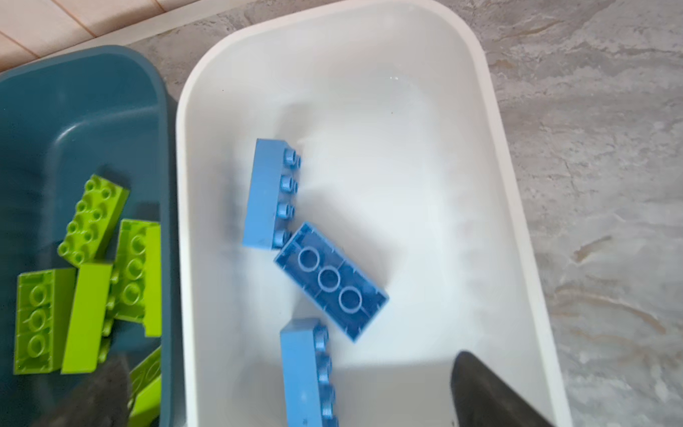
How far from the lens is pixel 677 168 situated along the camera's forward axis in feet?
0.725

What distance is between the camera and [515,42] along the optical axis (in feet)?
0.770

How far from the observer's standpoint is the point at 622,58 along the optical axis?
22.9 cm

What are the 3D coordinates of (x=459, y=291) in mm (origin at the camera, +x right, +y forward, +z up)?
(68, 220, -43)

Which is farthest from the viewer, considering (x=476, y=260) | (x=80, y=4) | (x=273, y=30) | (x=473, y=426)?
(x=80, y=4)

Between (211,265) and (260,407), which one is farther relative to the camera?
(260,407)

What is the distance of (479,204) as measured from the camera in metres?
0.197

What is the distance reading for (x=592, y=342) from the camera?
216 mm

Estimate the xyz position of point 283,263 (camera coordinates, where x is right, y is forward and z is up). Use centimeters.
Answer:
(-3.6, 20.4, -2.8)

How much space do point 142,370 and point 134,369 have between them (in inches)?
0.41

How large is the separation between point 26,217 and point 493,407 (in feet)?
1.040

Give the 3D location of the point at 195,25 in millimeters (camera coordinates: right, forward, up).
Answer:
(-124, 259, 149)

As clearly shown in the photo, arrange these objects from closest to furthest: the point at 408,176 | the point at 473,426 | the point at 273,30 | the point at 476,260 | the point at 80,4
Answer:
the point at 473,426 < the point at 273,30 < the point at 476,260 < the point at 408,176 < the point at 80,4

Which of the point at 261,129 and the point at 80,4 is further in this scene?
the point at 80,4

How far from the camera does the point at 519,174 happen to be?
8.94 inches

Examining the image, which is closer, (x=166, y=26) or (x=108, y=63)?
(x=108, y=63)

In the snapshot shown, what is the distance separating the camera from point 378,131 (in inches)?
9.15

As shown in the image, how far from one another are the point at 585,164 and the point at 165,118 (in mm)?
251

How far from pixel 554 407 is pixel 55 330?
28.8cm

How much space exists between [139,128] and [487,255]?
0.854ft

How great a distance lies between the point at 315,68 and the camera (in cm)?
21.7

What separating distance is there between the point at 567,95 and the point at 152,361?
31.1 centimetres

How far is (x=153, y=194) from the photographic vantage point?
24.4 centimetres
